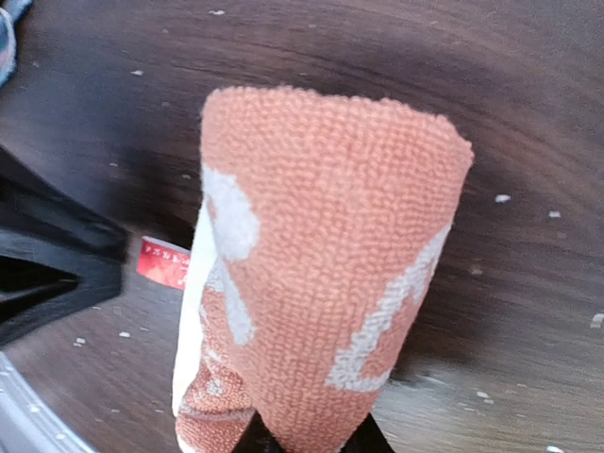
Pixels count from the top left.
### From where this photo was taken, how far away is point (x=434, y=344)? A rough figure will do. Reply in plain English.
In this image, the depth of point (x=434, y=344) is roughly 0.10 meters.

### Could you work out the distance between point (x=142, y=303) and point (x=57, y=329)? A rough figure will do. Reply in plain English.
Measured in 3D, the distance from point (x=142, y=303) to point (x=57, y=329) is 0.11 meters.

### Which is the far one, point (x=426, y=380) or point (x=142, y=303)? Reply in plain English.
Of point (x=426, y=380) and point (x=142, y=303), the one sitting further away is point (x=142, y=303).

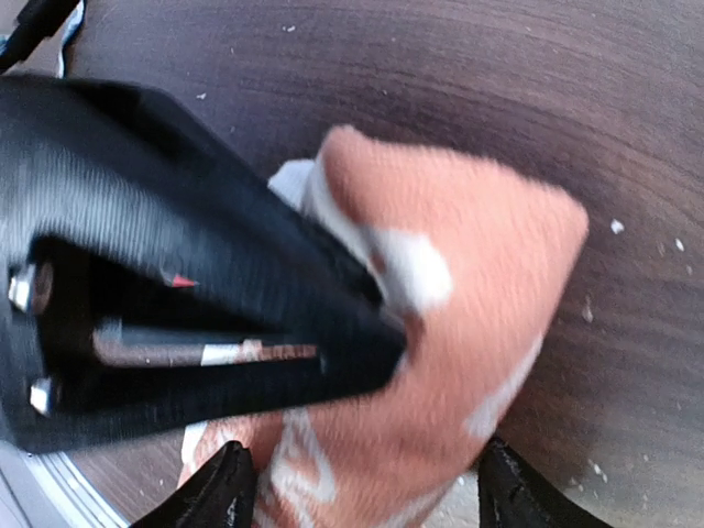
### From where this photo was taken, how far away is point (x=356, y=41)? A rough figure will do. Reply in plain English.
In this image, the depth of point (x=356, y=41) is roughly 0.11 meters.

### Could you work out the distance between point (x=66, y=41) and point (x=394, y=176)? A rough figure will do. Reply in plain English.
Measured in 3D, the distance from point (x=66, y=41) to point (x=394, y=176) is 0.31 meters.

### Which is the far one, point (x=281, y=503) or point (x=293, y=61)? Reply in plain English.
Of point (x=281, y=503) and point (x=293, y=61), the one sitting further away is point (x=293, y=61).

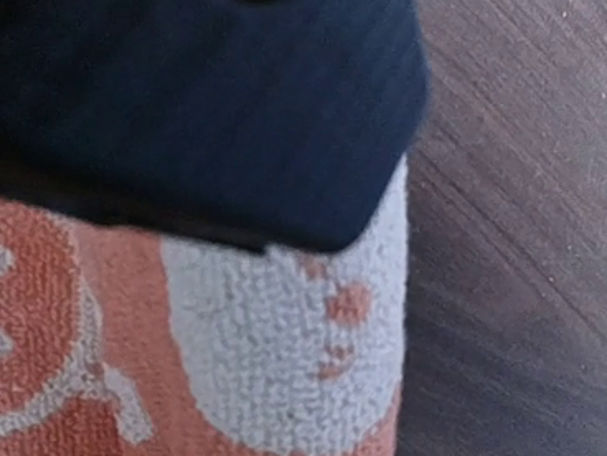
### From where this photo was taken, how far away is point (x=51, y=308)? A rough figure will do. Reply in plain English.
In this image, the depth of point (x=51, y=308) is roughly 0.09 meters.

### Could you work out the distance between point (x=599, y=400) and point (x=244, y=293)? A rough figure will do. Reply in plain English.
Measured in 3D, the distance from point (x=599, y=400) to point (x=244, y=293) is 0.18 meters.

### Which is the far one, point (x=409, y=415) or point (x=599, y=400)? Reply in plain English.
Of point (x=409, y=415) and point (x=599, y=400), the one sitting further away is point (x=599, y=400).

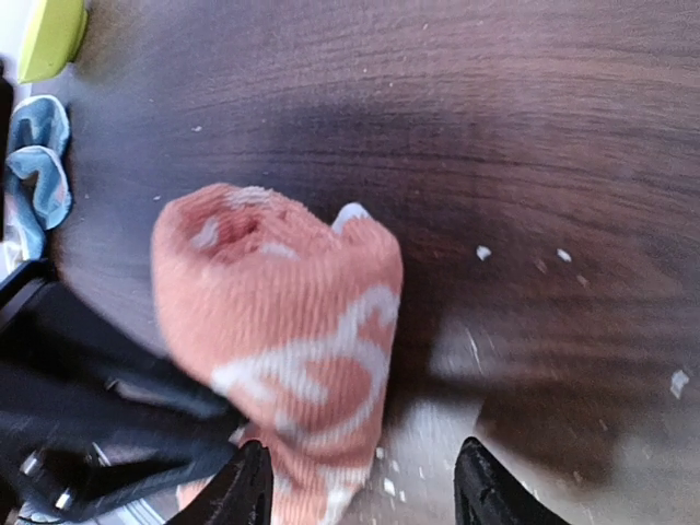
### From where this photo was taken, how far away is point (x=293, y=409)? A rough figure will do. Reply in plain English.
In this image, the depth of point (x=293, y=409) is roughly 0.08 meters.

### Could you work out the distance between point (x=179, y=372) and point (x=469, y=408)? A rough figure will do. Reply in plain English.
Measured in 3D, the distance from point (x=179, y=372) to point (x=469, y=408) is 0.09 meters.

### Which is the far one, point (x=113, y=181) or point (x=179, y=372)? Reply in plain English.
Of point (x=113, y=181) and point (x=179, y=372), the one sitting further away is point (x=113, y=181).

